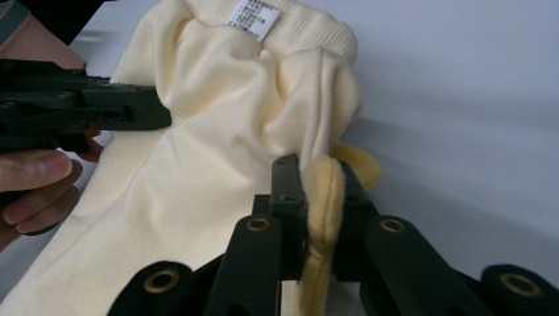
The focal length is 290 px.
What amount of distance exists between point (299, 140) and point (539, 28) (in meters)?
0.12

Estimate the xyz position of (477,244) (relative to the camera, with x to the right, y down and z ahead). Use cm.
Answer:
(7.0, 3.0, 10.0)

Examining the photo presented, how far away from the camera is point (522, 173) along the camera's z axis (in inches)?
4.08

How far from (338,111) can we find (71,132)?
14.3 cm

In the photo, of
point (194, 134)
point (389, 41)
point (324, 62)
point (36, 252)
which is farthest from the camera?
point (36, 252)

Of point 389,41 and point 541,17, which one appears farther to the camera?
point 389,41

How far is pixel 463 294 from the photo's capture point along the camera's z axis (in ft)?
0.16

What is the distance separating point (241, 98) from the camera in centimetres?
9.9

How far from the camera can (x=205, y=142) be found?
0.11 m

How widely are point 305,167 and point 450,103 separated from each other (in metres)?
0.08

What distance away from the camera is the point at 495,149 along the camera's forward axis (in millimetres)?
112

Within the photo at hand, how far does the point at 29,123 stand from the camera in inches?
5.40

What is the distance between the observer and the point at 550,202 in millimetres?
96

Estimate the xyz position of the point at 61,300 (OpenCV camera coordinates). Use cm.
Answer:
(-9.9, 6.5, 13.0)

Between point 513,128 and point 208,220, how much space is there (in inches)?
4.91

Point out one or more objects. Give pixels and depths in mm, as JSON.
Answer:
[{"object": "garment", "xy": [216, 131], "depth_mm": 107}]

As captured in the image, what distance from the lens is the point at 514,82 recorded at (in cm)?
12.0

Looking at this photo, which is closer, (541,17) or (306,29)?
(306,29)
